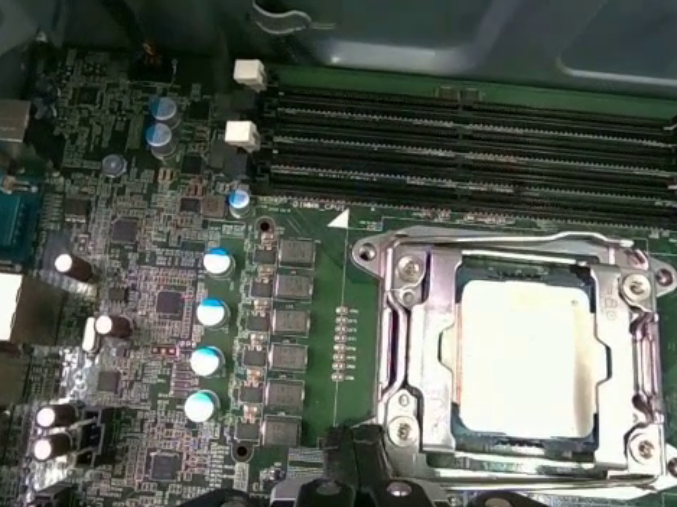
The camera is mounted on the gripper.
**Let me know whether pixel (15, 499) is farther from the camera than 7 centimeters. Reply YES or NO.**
YES

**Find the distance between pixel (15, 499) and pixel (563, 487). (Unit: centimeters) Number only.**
15.5

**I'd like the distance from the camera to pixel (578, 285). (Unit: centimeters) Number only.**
17.9

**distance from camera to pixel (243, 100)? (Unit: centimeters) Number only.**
17.0

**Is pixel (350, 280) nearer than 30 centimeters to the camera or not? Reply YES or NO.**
YES

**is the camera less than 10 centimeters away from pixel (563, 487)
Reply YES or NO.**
NO

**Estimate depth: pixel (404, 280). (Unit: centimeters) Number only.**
17.5

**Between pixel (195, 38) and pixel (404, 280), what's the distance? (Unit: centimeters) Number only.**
10.3

